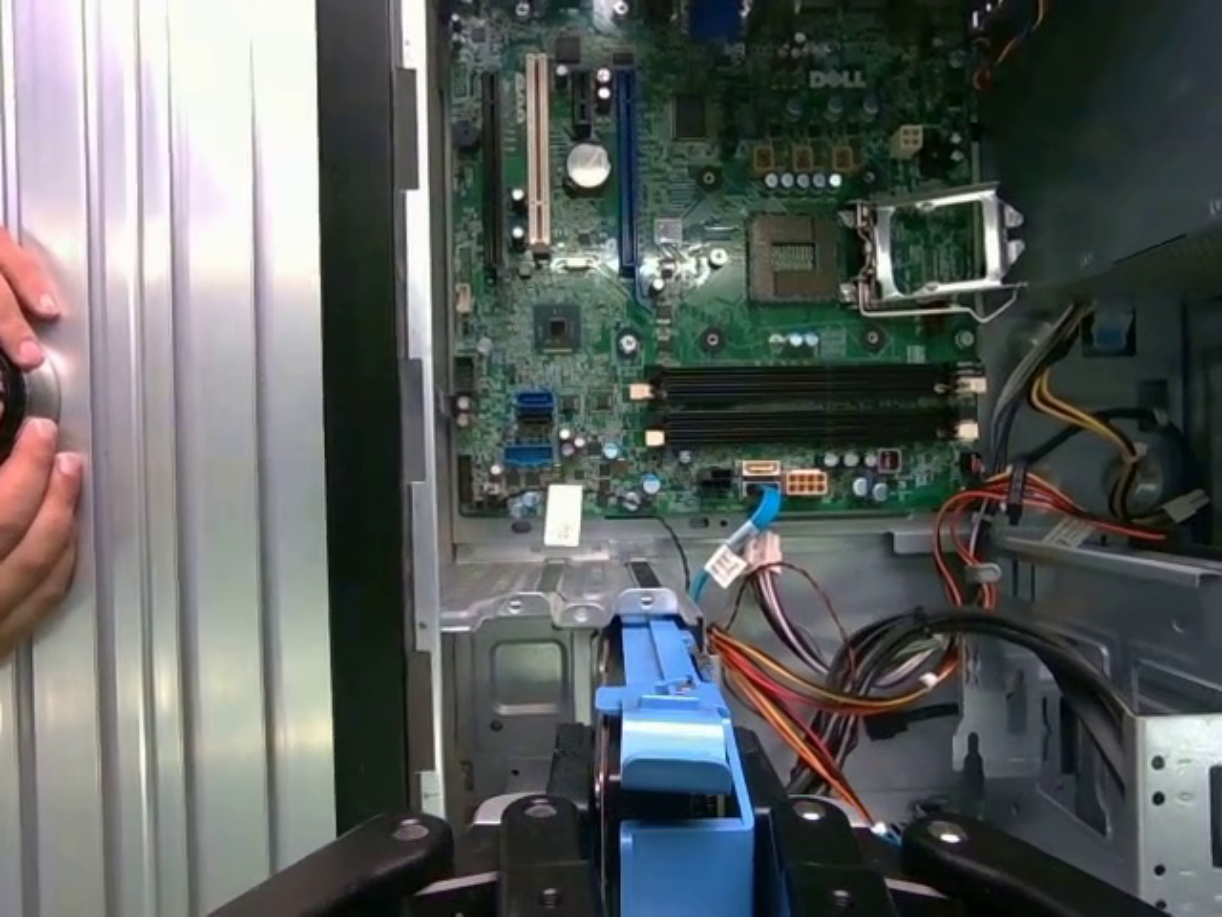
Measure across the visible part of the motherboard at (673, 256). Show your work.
True size: about 19.6 cm
Edge pixels: (450, 258), (876, 255)
Size in pixels = sqrt((876 - 450)^2 + (258 - 255)^2) = 426 px
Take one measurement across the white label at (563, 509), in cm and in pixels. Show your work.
True size: about 2.5 cm
Edge pixels: (561, 546), (565, 483)
Size in pixels = sqrt((565 - 561)^2 + (546 - 483)^2) = 63 px
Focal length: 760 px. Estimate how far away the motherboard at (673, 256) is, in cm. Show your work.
Distance = focal length * true size / size in pixels = 760 * 19.6 / 426 = 35.0 cm
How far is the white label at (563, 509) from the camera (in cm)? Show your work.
Distance = focal length * true size / size in pixels = 760 * 2.5 / 63 = 30.2 cm
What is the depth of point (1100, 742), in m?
0.250
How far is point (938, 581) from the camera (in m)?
0.364
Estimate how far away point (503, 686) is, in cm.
36.5
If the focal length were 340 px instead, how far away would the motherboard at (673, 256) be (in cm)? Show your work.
Distance = focal length * true size / size in pixels = 340 * 19.6 / 426 = 15.6 cm
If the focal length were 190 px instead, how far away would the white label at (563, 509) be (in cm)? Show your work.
Distance = focal length * true size / size in pixels = 190 * 2.5 / 63 = 7.5 cm
